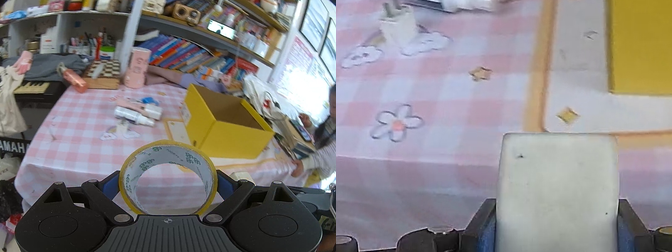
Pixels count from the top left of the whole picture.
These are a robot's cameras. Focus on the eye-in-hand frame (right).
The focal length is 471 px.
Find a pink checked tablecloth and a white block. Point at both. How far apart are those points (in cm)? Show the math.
Pink checked tablecloth: pixel (443, 83), depth ≈ 36.5 cm
White block: pixel (559, 201), depth ≈ 12.6 cm
Gap across the image ≈ 9.8 cm
Depth gap = 36.5 - 12.6 = 23.9 cm
Total distance = √(gap across the image² + depth gap²) = √(9.8² + 23.9²) = 25.8 cm
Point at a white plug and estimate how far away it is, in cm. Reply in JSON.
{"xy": [398, 23], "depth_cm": 39.0}
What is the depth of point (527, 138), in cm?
13.8
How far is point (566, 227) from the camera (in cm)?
12.2
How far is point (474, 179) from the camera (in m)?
0.31
